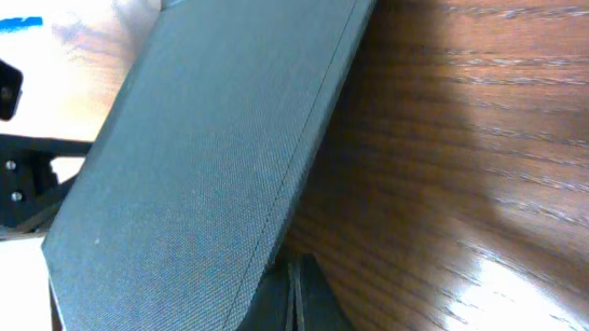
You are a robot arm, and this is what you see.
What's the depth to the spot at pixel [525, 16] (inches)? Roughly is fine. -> 3 in
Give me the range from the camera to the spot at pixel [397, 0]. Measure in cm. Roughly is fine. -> 11 cm
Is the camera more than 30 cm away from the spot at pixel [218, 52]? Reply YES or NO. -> NO
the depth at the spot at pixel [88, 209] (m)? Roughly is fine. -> 0.19 m
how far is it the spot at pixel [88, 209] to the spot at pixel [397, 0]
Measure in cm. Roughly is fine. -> 18 cm
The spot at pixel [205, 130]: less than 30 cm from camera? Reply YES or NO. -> YES
